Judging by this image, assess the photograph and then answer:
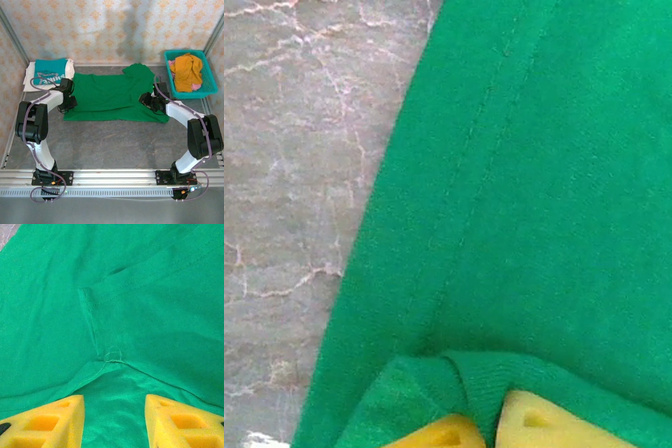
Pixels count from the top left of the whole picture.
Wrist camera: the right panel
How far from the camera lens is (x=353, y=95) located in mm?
102

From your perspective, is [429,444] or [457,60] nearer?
[429,444]

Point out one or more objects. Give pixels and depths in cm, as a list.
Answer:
- green hem [465,371]: 9.7 cm

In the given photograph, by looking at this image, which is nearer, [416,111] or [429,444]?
[429,444]

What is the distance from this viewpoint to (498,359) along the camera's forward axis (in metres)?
0.10

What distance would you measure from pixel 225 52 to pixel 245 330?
0.05 meters

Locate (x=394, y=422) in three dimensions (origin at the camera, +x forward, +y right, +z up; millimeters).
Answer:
(100, -10, -38)

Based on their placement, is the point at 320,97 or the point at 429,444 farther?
the point at 320,97

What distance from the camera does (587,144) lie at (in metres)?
0.10

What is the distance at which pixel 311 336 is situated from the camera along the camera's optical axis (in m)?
0.11

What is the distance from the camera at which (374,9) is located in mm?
100

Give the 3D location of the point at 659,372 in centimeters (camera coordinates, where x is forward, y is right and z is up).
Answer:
(10.5, 4.4, -3.1)

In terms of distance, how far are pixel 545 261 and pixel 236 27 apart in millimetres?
74

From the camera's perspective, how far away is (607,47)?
99mm

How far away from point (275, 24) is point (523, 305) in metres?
0.07

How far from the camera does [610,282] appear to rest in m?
0.10

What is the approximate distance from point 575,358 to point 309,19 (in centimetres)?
8.4

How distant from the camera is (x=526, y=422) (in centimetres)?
8.2
